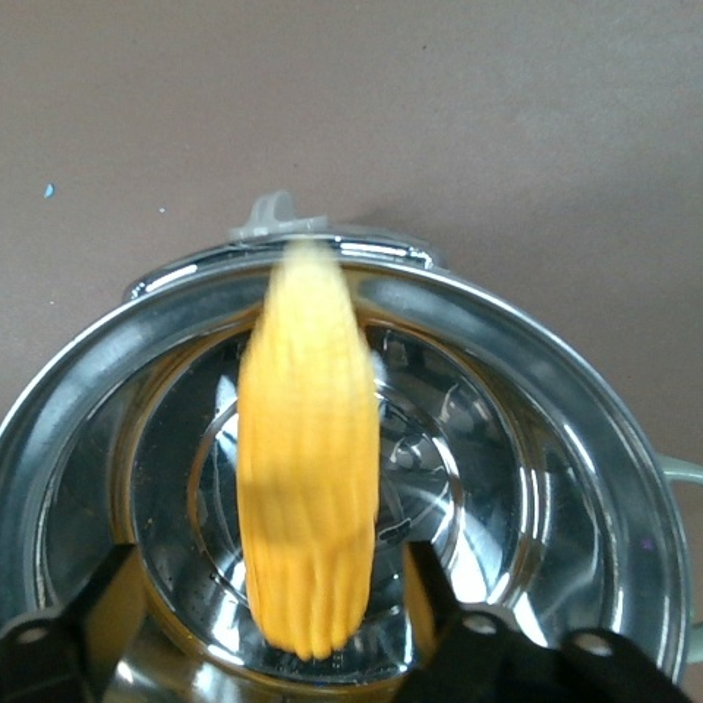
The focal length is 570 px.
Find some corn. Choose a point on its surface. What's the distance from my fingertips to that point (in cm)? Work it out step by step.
Where the fingertips would meet: at (275, 560), depth: about 16.4 cm
Corn: at (305, 467), depth: about 17.7 cm
Forward = object depth - fingertip depth = 17.7 - 16.4 = 1.3 cm
Right of the fingertips: about 0.9 cm
Down from the fingertips: about -2.4 cm
Straight-line distance = sqrt(forward^2 + right^2 + down^2) = sqrt(1.3^2 + 0.9^2 + (-2.4)^2) = 2.9 cm
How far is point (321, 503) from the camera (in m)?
0.18
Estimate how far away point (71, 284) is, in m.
0.30
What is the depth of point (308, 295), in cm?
16.5
